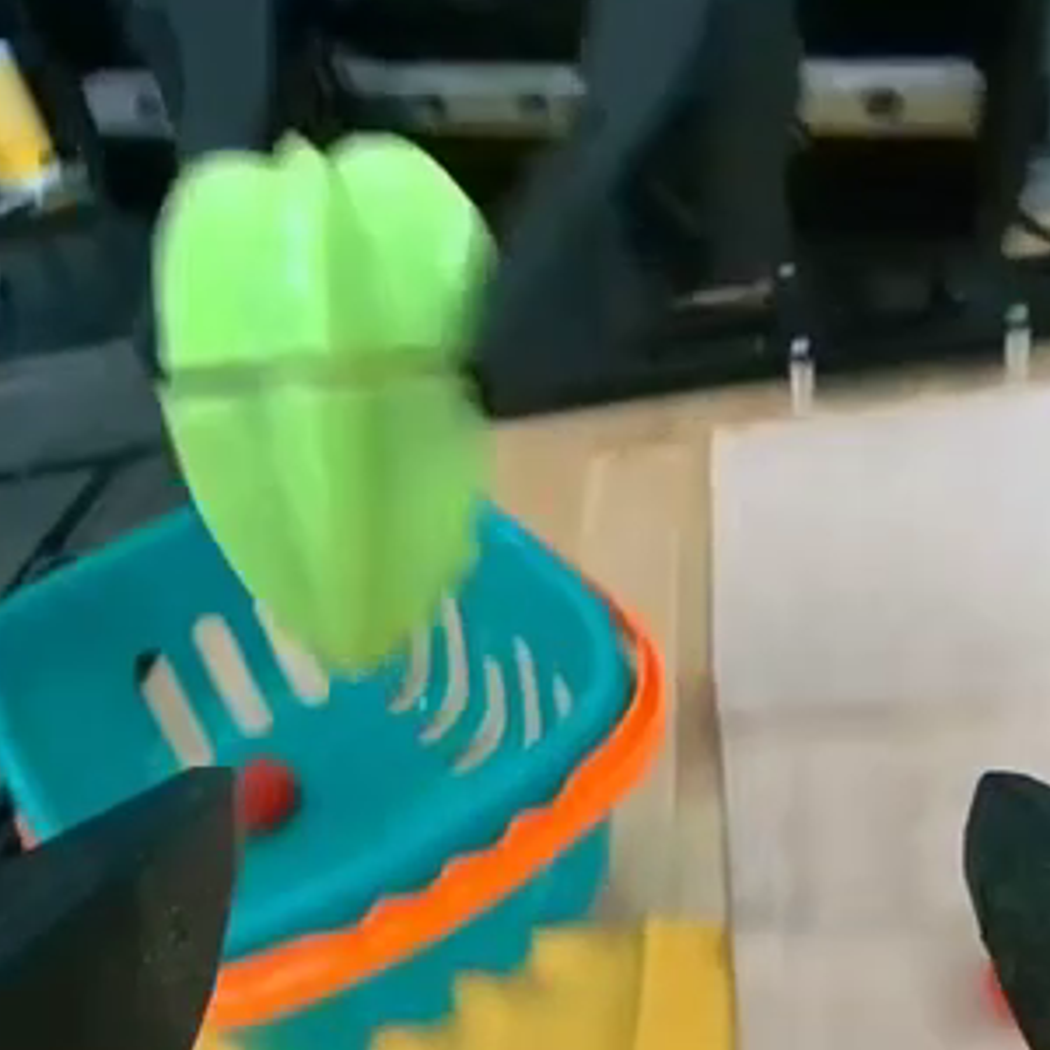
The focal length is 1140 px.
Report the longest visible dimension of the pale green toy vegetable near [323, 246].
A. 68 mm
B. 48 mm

A.

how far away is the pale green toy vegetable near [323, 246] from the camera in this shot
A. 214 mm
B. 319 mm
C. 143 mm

C.

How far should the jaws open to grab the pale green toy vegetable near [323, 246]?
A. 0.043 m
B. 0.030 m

A.

